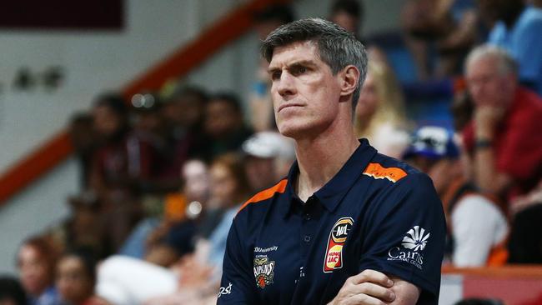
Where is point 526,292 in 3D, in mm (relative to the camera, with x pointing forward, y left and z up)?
(9445, -1034, -568)

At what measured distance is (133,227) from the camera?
19953 mm

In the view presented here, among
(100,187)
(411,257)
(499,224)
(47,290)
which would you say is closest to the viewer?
(411,257)

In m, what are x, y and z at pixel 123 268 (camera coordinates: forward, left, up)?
(15.52, 0.98, -0.77)

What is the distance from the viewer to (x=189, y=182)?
1734 centimetres

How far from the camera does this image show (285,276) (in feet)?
22.1

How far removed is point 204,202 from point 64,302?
50.0 inches

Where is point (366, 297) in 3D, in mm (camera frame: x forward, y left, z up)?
(6305, -258, -391)

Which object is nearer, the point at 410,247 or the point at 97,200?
the point at 410,247

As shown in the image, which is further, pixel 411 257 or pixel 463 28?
pixel 463 28

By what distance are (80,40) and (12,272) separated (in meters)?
2.79

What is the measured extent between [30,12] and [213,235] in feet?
31.5

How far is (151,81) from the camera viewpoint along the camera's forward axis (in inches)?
964

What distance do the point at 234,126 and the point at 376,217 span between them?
12516 mm

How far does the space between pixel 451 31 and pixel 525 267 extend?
9254 millimetres

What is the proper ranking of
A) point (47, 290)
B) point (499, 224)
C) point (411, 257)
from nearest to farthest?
point (411, 257) < point (499, 224) < point (47, 290)

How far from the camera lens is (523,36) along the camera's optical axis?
14.3 m

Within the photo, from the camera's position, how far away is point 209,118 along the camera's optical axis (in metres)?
19.3

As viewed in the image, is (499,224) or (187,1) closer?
(499,224)

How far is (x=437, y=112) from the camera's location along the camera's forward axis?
61.5ft

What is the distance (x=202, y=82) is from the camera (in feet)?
80.2

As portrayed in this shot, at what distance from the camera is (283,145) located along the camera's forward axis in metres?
15.0

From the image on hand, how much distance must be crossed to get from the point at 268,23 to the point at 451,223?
628cm
